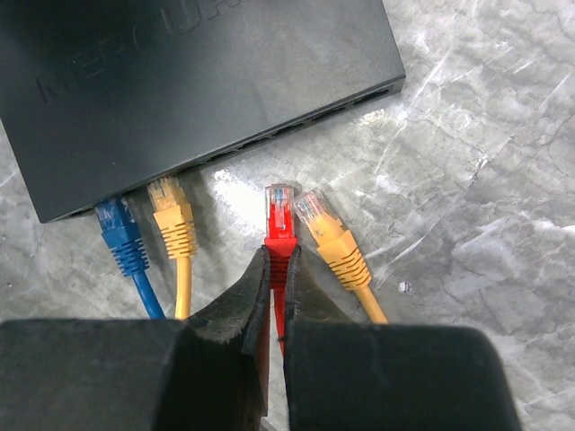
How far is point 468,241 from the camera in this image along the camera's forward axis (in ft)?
0.452

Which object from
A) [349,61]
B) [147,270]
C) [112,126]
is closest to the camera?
[349,61]

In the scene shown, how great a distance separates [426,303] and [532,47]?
0.103 m

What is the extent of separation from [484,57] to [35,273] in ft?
0.774

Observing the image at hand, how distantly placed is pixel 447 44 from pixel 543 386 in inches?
5.45

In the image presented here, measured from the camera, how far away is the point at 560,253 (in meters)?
0.131

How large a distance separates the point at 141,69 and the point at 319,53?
6.7cm

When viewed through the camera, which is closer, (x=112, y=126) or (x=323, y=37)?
(x=323, y=37)

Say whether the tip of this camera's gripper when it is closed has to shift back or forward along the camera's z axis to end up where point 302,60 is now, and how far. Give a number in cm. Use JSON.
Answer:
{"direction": "back", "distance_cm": 3.1}

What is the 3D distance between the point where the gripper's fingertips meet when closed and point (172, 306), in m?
0.065

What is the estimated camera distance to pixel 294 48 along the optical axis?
11.8 cm

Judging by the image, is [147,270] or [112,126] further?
[147,270]

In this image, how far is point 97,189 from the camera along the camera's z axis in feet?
0.470

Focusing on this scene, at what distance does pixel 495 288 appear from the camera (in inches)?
5.43

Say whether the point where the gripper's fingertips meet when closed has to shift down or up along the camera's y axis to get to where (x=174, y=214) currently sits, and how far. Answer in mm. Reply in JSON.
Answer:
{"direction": "up", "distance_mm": 18}

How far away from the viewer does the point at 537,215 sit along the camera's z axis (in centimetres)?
13.1

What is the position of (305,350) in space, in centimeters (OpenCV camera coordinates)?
(0.1, 1.3, 3.2)

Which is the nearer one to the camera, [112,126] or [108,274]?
[112,126]

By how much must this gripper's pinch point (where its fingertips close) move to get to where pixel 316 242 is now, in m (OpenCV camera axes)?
(0.015, -0.006, 0.002)

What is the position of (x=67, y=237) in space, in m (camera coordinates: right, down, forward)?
(-0.117, 0.012, 0.181)

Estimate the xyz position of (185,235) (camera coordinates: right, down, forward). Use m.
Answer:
(-0.045, 0.009, 0.146)

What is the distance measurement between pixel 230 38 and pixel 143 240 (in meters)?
0.102

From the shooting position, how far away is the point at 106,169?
0.141 meters

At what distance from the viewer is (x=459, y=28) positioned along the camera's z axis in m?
0.128

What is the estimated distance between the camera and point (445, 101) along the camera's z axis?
5.23 inches

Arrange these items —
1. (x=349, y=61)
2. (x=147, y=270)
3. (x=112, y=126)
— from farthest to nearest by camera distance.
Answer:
(x=147, y=270)
(x=112, y=126)
(x=349, y=61)
